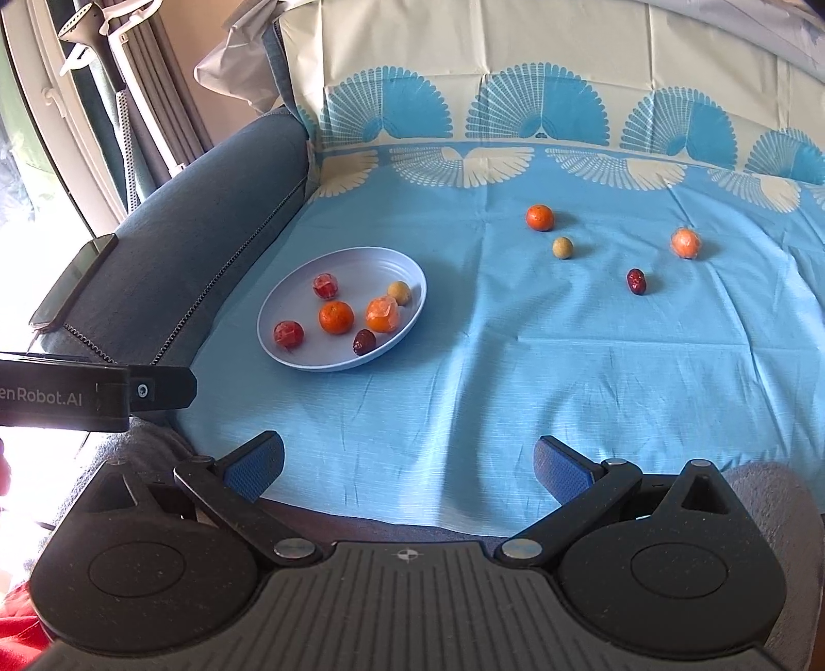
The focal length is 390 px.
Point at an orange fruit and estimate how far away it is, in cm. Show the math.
Position in the image: (336, 318)
Edge pixels: (318, 317), (353, 317)
Span in pixels = 353 - 318 = 35 px
Real span ≈ 3.9 cm
Distance = focal length · real span / span in pixels = 390 · 3.9 / 35 = 43.5 cm
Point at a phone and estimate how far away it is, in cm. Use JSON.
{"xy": [84, 273], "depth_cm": 33.6}
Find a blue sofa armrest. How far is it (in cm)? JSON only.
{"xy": [150, 306], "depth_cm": 38.2}
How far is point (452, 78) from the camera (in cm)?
58.7
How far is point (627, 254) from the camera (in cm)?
42.2
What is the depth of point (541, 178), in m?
0.575
